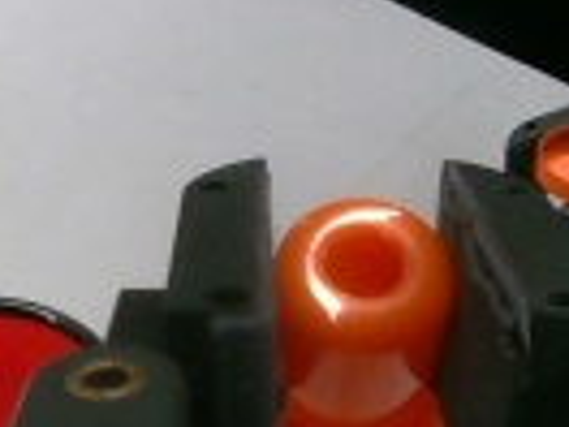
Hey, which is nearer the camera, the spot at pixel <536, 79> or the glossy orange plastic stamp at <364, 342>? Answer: glossy orange plastic stamp at <364, 342>
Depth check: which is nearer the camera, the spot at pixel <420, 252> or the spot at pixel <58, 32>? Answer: spot at pixel <420, 252>
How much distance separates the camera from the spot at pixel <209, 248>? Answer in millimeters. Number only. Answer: 82
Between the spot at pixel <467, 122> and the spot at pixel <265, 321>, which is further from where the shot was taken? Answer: spot at pixel <467, 122>
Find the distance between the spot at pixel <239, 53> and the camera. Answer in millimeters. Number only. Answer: 446
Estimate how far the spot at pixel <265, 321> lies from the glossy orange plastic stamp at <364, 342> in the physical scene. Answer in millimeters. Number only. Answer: 14
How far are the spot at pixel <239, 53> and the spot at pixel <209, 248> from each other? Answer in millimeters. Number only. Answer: 372
